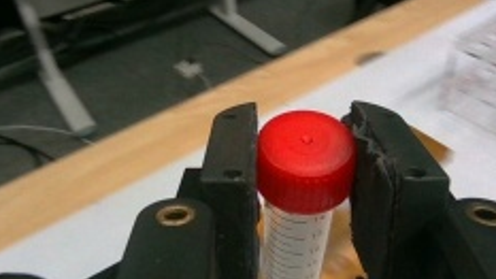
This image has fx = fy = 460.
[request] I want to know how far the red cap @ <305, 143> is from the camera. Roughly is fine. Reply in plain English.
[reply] I'd estimate 8 centimetres.
